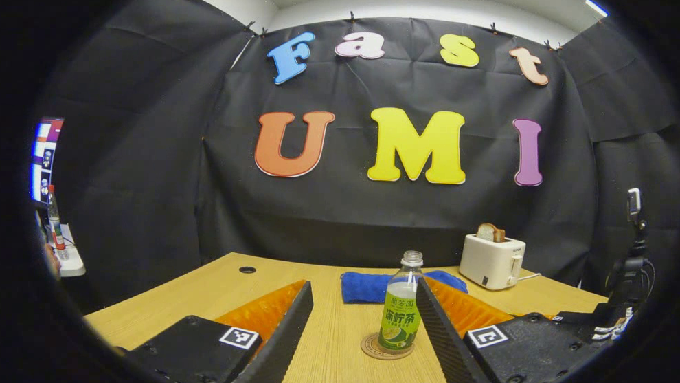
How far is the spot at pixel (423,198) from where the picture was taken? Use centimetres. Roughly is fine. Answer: approximately 63 centimetres
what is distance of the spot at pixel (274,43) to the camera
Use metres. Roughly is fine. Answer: approximately 0.80 metres
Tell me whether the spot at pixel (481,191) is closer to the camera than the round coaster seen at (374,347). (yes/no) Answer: no
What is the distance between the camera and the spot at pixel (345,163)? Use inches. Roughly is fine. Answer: approximately 26 inches
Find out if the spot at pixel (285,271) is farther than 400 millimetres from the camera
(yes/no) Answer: yes
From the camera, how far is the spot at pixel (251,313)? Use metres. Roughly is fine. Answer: approximately 0.09 metres
